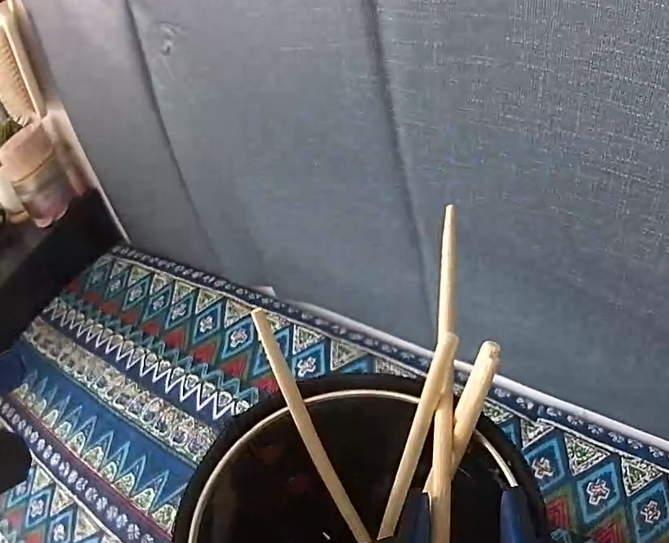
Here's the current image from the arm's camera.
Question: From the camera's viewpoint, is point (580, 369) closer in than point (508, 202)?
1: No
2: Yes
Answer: 1: No

